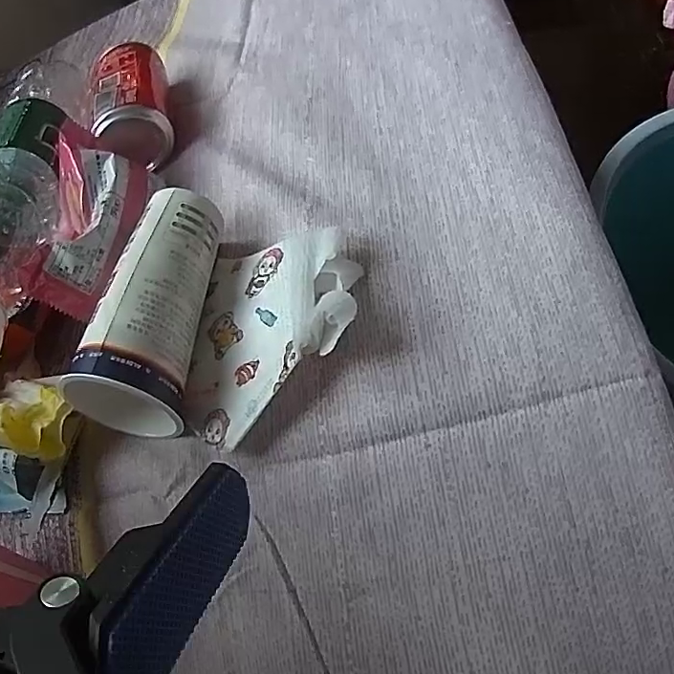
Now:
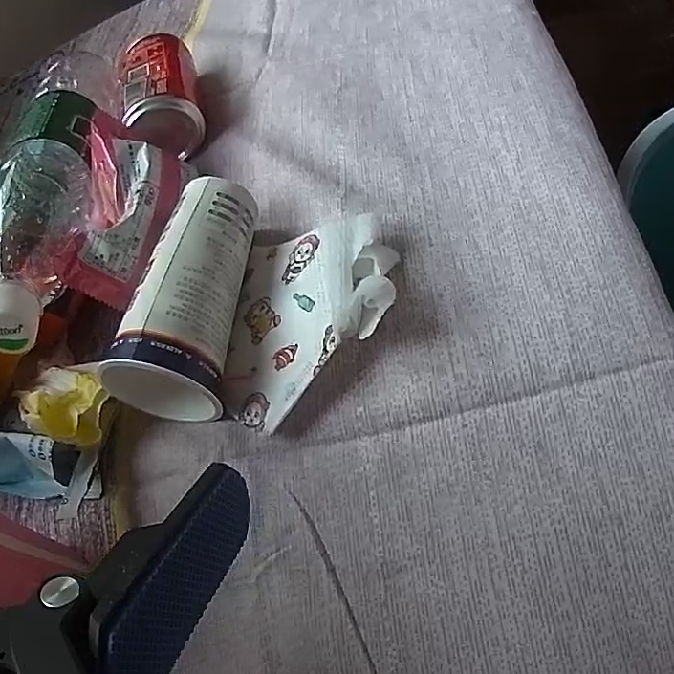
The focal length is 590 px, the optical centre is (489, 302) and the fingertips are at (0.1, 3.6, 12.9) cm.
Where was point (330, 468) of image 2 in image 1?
[292, 488]
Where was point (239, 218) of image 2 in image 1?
[203, 230]
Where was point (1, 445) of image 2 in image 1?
out of view
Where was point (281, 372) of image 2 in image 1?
[242, 388]
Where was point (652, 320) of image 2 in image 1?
[622, 338]
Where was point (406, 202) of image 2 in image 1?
[373, 215]
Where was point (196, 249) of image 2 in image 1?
[159, 261]
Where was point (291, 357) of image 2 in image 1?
[252, 372]
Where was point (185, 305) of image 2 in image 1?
[146, 319]
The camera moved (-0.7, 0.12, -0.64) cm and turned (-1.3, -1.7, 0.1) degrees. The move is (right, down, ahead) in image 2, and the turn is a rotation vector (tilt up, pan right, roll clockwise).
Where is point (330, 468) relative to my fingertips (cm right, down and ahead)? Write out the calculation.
Same point in image 1: (292, 488)
Lens distortion: too large to triangulate
Depth ≈ 22.9 cm
Right of the camera ≈ -6.5 cm
Down from the camera ≈ 6.8 cm
From the fingertips = (right, down, depth) - fingertips = (-6.5, 6.8, 22.9) - (0.1, 3.6, 12.9) = (-6.6, 3.2, 10.0) cm
Between the fingers? no
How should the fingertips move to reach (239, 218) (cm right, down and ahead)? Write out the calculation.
Same point in image 1: (203, 230)
Lens distortion: too large to triangulate
Depth ≈ 26.4 cm
Right of the camera ≈ -12.0 cm
Down from the camera ≈ -4.1 cm
From the fingertips = (right, down, depth) - fingertips = (-12.0, -4.1, 26.4) - (0.1, 3.6, 12.9) = (-12.1, -7.7, 13.5) cm
Between the fingers? no
